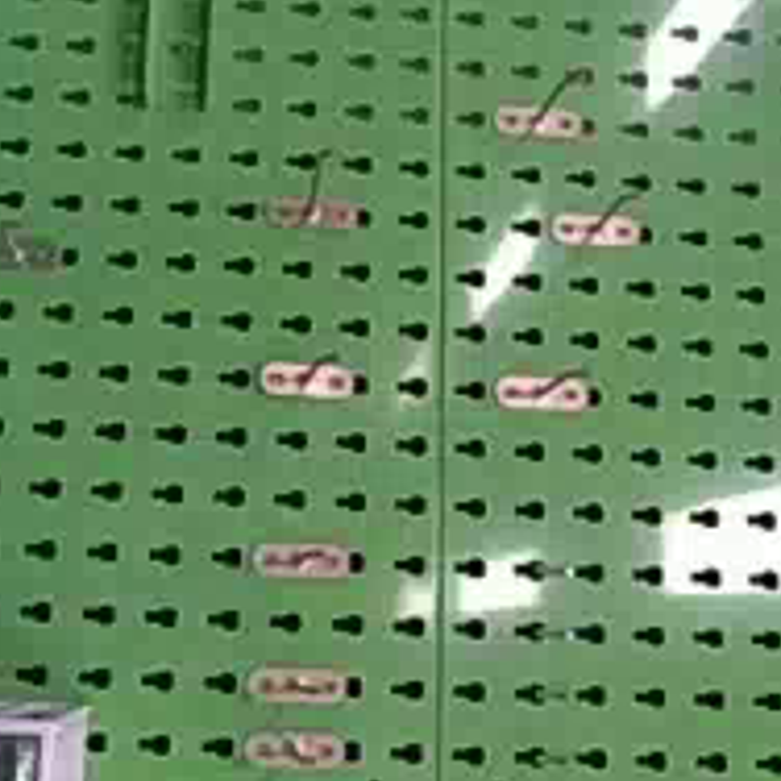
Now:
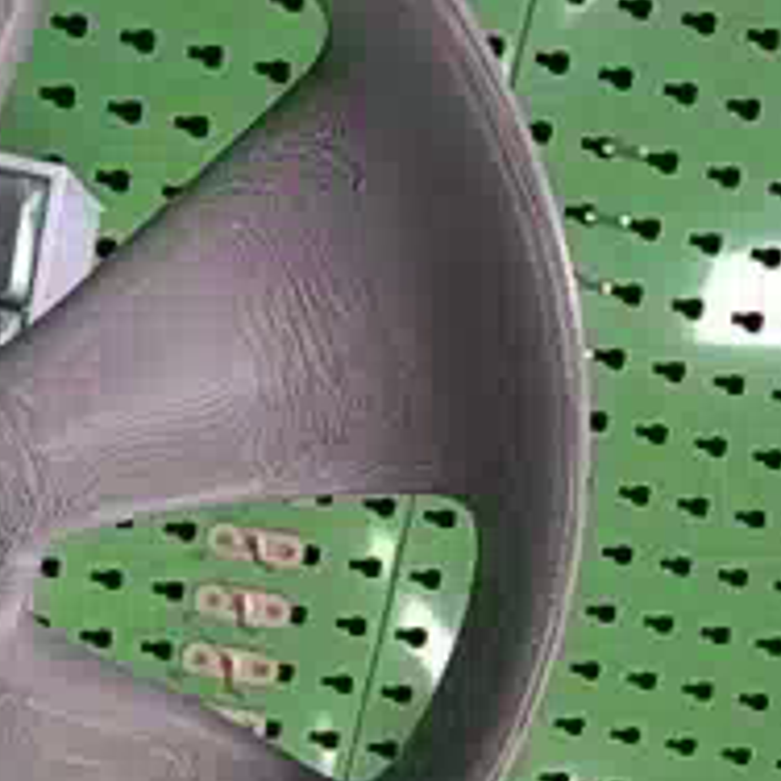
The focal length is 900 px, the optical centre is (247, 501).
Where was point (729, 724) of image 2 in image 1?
out of view
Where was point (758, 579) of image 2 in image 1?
out of view
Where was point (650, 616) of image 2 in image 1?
out of view
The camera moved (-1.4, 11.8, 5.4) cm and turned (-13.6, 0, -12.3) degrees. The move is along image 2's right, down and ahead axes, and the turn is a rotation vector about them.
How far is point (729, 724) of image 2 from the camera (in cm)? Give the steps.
In image 1: out of view, so can't triangulate
Depth: about 75.1 cm
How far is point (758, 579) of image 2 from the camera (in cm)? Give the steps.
In image 1: out of view, so can't triangulate
Depth: about 72.9 cm
